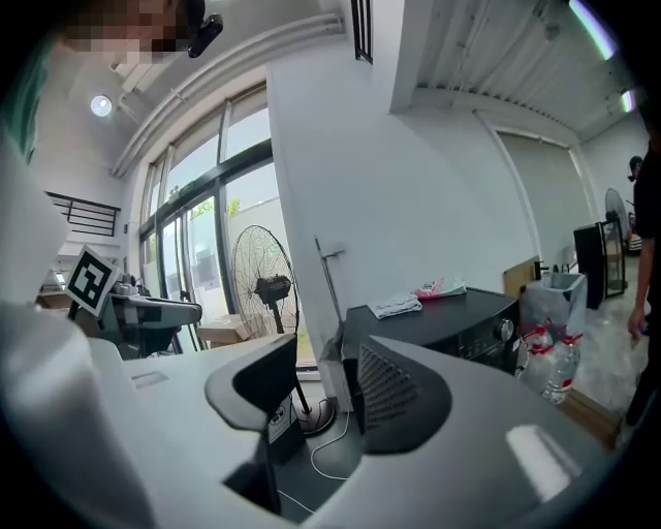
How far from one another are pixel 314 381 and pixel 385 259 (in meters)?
1.335

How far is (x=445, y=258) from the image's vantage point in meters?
1.031

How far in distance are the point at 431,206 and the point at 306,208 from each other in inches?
39.38

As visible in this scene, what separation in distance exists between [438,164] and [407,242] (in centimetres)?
78.1

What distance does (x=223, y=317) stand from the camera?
1423mm

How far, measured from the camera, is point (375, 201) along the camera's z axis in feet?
3.716

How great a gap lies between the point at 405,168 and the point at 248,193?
1666 millimetres

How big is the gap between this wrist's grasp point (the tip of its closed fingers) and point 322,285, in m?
1.067

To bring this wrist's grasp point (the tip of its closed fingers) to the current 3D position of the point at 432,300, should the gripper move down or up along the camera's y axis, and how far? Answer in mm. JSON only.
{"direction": "down", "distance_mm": 135}

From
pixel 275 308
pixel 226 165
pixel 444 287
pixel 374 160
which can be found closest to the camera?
pixel 444 287

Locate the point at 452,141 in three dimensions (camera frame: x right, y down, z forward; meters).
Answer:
(1.208, -1.124, 1.042)

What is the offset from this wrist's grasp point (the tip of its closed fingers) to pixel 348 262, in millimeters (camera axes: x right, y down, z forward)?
(163, -14, 1035)

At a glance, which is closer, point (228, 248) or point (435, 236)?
point (435, 236)

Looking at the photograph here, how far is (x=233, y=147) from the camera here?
166.8 centimetres

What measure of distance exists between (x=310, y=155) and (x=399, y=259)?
1155 millimetres

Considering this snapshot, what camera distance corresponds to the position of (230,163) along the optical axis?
1.618 m

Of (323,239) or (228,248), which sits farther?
(228,248)

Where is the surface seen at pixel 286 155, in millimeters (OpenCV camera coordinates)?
(-379, -948, 1273)

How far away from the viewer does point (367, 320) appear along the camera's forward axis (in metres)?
0.612

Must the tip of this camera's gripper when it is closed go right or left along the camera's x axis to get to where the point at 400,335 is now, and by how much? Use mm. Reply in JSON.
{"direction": "right", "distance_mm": 226}

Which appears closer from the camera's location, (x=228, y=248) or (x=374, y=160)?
(x=374, y=160)

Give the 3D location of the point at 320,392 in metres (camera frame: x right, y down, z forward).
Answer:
(-0.062, 1.241, 1.175)

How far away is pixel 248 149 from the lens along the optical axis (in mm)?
1582

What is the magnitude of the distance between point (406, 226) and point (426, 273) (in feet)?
1.245

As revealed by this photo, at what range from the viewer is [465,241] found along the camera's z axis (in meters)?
1.010

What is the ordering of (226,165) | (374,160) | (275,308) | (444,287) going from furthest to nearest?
(226,165) > (374,160) > (275,308) > (444,287)

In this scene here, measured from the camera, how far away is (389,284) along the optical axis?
1086mm
